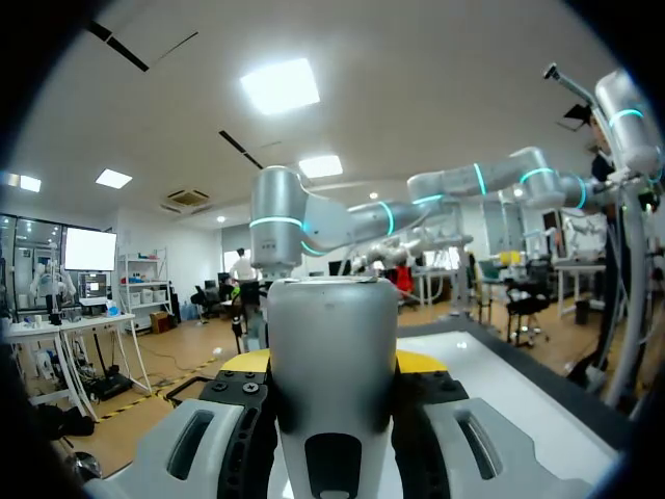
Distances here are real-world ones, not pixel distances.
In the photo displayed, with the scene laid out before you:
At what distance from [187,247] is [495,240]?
7.536 meters

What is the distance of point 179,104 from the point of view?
125.9cm

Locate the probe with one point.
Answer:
(333, 355)

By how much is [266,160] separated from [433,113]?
2.323 m

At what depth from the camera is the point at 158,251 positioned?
369.6 centimetres

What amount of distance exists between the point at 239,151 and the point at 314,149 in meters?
1.011

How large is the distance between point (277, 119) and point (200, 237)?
4.238 metres

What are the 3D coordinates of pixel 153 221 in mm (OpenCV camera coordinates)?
(-4086, -781, 3564)

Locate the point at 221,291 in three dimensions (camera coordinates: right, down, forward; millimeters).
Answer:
(-2644, 787, 4498)

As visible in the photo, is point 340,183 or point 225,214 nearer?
point 340,183

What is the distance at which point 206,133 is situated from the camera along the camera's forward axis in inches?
73.14

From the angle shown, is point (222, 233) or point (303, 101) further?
point (222, 233)

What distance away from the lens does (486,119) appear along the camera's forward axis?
1.866 m

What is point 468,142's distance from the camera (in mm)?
2513

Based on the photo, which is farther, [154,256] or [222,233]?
[222,233]

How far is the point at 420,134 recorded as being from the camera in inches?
96.50

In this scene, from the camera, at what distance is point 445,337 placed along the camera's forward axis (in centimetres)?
60.2

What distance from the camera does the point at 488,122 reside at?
75.64 inches
